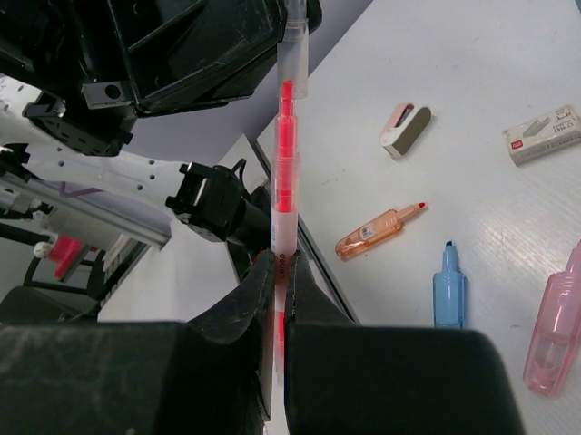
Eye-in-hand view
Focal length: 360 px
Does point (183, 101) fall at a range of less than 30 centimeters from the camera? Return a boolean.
True
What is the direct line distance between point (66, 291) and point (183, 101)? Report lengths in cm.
192.3 centimeters.
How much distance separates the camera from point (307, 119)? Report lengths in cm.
60.8 centimeters.
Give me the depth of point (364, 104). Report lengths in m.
0.516 meters.
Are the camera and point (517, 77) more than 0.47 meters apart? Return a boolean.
False
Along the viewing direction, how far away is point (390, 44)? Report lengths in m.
0.535 meters.
